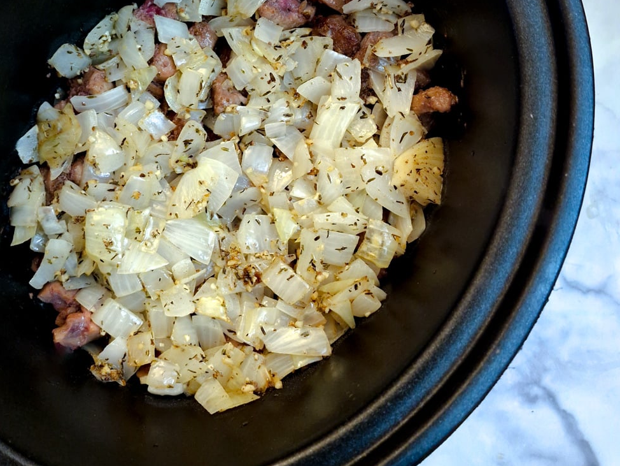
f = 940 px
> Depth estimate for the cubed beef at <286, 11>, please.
It's roughly 41.1 centimeters from the lens.
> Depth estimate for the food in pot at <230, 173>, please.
It's roughly 39.0 centimeters from the lens.
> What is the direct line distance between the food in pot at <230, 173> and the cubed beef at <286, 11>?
Around 7.7 centimeters, point to point.
